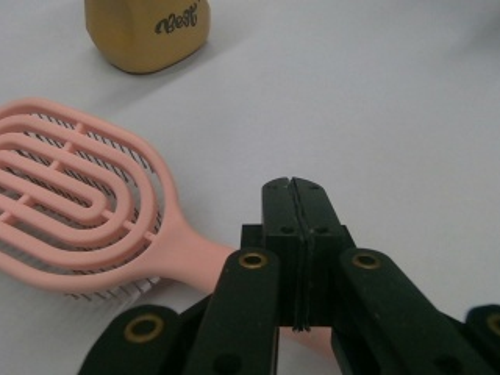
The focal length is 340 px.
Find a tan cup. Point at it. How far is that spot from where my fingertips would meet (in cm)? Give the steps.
Where the fingertips would meet: at (285, 206), depth: about 11.2 cm
Tan cup: at (147, 33), depth: about 20.8 cm
Ahead = object depth - fingertip depth = 20.8 - 11.2 = 9.6 cm
Right of the fingertips: about -7.6 cm
Down from the fingertips: about -10.1 cm
Distance = sqrt(ahead^2 + right^2 + down^2) = sqrt(9.6^2 + (-7.6)^2 + (-10.1)^2) = 15.9 cm
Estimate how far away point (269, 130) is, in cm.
21.0
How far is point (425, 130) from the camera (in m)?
0.218
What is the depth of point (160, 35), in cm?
21.1
